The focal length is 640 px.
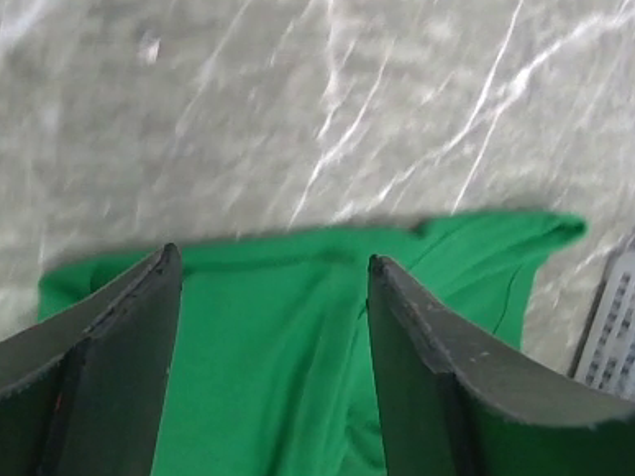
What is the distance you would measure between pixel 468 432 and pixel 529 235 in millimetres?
352

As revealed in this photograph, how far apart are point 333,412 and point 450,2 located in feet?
0.74

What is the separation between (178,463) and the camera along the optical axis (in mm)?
309

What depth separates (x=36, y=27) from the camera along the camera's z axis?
0.735ft

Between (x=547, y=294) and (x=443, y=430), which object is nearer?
(x=443, y=430)

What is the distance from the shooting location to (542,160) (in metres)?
0.42

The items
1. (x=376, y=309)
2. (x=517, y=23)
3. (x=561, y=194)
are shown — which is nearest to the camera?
(x=376, y=309)

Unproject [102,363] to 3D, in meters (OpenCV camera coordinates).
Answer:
(-0.032, 0.018, 0.095)

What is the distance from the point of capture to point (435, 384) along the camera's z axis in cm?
8.1

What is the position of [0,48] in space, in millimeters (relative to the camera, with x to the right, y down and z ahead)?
(-113, -67, 220)

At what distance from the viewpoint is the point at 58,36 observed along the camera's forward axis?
0.23 metres

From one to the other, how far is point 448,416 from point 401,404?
0.112 feet

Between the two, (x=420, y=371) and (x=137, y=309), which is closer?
(x=420, y=371)

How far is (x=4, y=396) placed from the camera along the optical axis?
6.6cm

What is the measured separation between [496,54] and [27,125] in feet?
0.85

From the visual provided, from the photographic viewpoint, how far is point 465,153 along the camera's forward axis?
378 mm

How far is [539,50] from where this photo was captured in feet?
1.27

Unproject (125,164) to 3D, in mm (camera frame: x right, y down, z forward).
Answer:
(-79, -30, 262)

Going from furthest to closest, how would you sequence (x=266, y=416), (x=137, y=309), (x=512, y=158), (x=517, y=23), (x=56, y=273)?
(x=512, y=158) → (x=517, y=23) → (x=266, y=416) → (x=56, y=273) → (x=137, y=309)

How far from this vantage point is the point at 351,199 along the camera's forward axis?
34.0cm

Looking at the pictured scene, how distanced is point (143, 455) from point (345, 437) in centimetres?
25.4

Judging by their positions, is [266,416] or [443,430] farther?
[266,416]

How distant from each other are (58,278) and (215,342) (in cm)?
8.1
